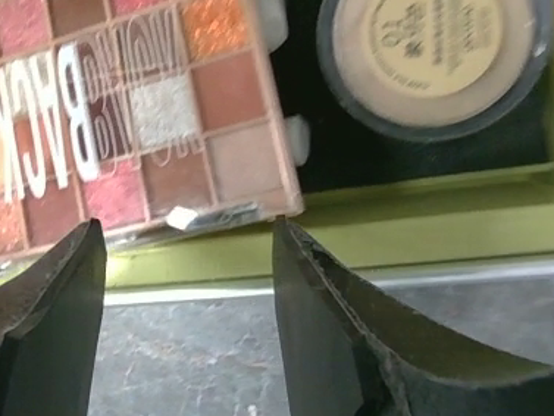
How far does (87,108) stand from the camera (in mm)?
168

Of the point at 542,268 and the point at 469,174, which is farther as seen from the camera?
the point at 469,174

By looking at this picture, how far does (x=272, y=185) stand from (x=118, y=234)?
4.4 cm

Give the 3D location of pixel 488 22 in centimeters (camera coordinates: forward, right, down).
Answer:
(17.8, 5.7, -5.1)

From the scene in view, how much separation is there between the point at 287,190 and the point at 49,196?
6.6cm

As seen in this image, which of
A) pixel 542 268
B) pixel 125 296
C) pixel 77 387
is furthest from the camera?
pixel 125 296

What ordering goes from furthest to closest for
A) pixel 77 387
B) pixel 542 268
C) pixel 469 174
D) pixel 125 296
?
1. pixel 469 174
2. pixel 125 296
3. pixel 542 268
4. pixel 77 387

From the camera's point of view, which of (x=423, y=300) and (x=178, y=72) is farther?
(x=423, y=300)

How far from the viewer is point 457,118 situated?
0.185 meters

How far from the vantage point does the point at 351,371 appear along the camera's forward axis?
0.079 m

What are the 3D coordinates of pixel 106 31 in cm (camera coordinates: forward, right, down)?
(16.9, -4.7, -4.9)

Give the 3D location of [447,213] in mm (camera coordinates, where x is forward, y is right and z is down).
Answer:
(159, 40, 1)

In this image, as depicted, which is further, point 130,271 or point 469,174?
point 469,174

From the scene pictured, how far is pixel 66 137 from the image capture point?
16.9 centimetres

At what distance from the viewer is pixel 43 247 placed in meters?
0.173

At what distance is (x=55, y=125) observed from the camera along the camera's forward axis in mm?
169

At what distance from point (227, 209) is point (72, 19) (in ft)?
0.229

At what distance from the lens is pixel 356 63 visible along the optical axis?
18.6 cm

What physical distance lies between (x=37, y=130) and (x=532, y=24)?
0.138 meters

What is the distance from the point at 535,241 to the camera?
6.13 inches

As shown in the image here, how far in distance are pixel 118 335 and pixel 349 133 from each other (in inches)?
4.78

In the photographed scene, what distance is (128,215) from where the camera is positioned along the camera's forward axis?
0.169m

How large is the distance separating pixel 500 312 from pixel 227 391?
0.101 m
